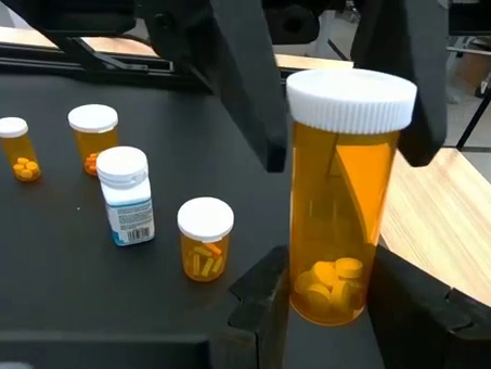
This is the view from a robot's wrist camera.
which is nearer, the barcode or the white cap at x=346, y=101 The white cap.
